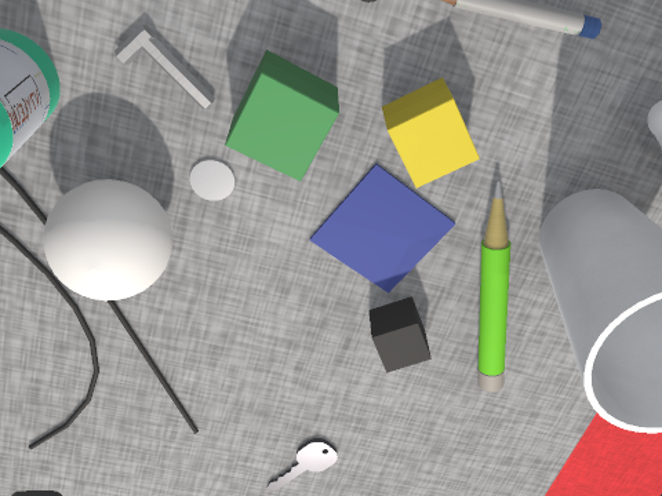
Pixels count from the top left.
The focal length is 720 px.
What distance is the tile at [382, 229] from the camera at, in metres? Approximately 0.374 m
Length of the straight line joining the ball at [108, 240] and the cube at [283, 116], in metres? Approximately 0.093 m
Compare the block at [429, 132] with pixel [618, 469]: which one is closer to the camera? The block at [429, 132]
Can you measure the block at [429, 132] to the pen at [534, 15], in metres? Approximately 0.070 m
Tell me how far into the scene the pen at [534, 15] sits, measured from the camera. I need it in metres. Approximately 0.314 m
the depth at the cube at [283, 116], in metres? Approximately 0.307 m
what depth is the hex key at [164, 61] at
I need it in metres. Approximately 0.325 m
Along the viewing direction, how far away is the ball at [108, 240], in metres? Approximately 0.318 m
